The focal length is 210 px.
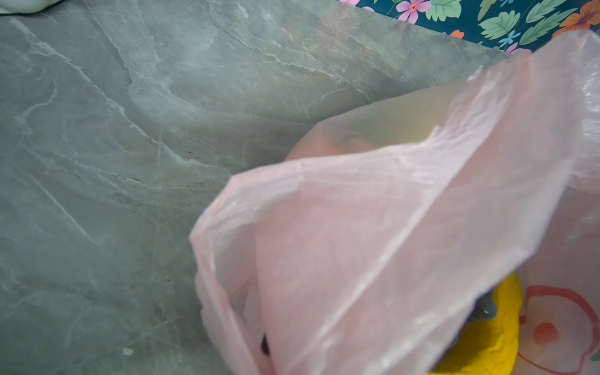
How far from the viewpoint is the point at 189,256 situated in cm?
15.1

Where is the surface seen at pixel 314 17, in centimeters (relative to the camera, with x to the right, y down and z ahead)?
(3.7, -22.5, 29.2)

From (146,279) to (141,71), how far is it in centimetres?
17.0

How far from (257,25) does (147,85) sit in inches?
5.81

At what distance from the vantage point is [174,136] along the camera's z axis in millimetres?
179

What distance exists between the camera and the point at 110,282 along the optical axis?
134 millimetres

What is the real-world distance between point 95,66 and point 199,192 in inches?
5.58

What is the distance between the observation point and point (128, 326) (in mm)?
130

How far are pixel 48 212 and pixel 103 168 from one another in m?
0.040

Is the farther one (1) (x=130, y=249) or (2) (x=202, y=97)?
(2) (x=202, y=97)

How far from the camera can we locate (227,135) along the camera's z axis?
0.193 meters

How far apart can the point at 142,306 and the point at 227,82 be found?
19.2 cm

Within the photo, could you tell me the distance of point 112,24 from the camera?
200 millimetres

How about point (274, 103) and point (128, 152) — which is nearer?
point (128, 152)

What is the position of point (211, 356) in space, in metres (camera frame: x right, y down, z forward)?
(-0.050, 0.101, 0.135)

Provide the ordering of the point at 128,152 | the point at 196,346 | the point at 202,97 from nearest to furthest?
the point at 196,346, the point at 128,152, the point at 202,97

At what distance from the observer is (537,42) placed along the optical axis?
0.458m

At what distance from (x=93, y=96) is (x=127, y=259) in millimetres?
130

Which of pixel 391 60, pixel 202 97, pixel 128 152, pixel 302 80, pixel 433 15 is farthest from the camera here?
pixel 433 15

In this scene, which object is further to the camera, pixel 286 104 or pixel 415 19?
pixel 415 19

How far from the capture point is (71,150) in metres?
0.154

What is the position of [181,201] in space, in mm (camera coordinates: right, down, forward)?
(-83, 8, 162)

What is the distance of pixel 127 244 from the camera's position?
0.471ft
